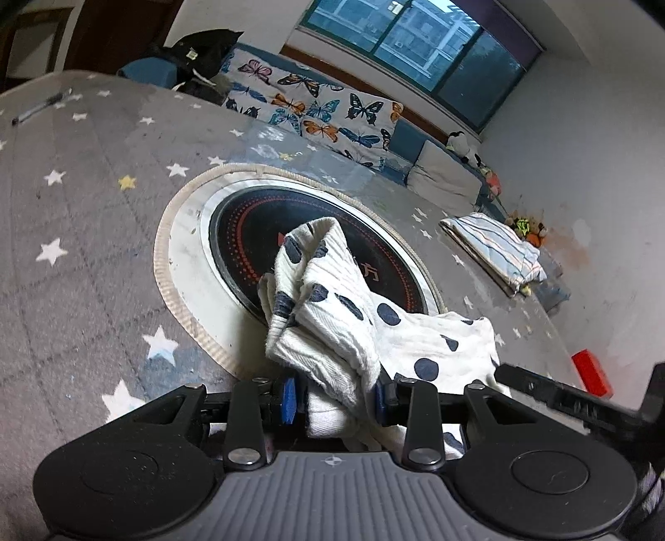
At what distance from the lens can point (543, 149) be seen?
1918 mm

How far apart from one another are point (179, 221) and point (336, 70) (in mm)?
2249

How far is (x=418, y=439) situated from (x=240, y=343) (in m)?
0.140

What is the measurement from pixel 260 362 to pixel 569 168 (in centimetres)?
252.4

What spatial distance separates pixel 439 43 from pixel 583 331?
8.559 feet

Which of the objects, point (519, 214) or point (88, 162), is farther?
point (519, 214)

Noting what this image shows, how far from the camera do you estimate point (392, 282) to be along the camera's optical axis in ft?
1.090

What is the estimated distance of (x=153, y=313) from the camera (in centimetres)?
16.1

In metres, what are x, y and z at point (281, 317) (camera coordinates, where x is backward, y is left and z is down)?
(-0.144, 0.026, 0.012)

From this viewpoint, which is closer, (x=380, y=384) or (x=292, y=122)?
(x=380, y=384)

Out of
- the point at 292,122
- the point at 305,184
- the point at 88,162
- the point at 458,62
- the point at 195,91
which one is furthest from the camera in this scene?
the point at 458,62

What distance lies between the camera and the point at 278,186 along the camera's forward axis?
13.75 inches

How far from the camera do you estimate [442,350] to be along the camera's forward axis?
0.241 m

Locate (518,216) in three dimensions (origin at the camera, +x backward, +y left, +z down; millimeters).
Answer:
(-2091, -1437, -605)

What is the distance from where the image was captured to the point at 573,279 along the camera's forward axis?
1569mm

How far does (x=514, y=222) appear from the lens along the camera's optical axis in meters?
1.966

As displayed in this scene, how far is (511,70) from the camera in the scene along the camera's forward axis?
2.110 m

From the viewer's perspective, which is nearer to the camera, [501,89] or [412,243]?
[412,243]

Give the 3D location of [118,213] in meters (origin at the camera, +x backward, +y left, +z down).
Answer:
(-0.191, 0.168, -0.061)

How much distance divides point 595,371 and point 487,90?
2688 mm

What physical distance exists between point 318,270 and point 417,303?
0.674 ft

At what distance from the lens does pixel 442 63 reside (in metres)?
2.152

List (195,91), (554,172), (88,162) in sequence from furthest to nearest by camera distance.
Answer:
(554,172), (195,91), (88,162)
